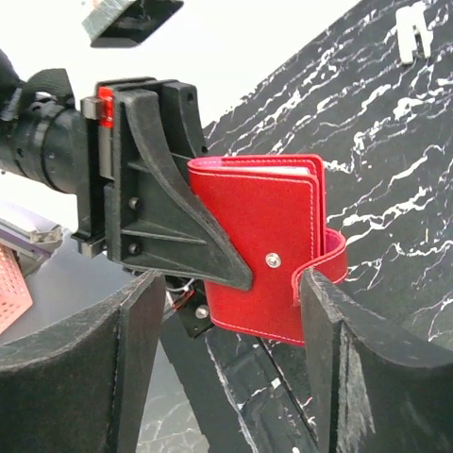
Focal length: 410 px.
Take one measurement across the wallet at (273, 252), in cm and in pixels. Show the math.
Actual size ≈ 10.7 cm
Opposite edges: (259, 155), (286, 341)
Size in pixels = √((286 - 259)² + (341 - 155)²) = 188 px
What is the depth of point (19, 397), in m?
0.053
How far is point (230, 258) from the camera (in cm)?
22.9
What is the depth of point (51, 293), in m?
0.740
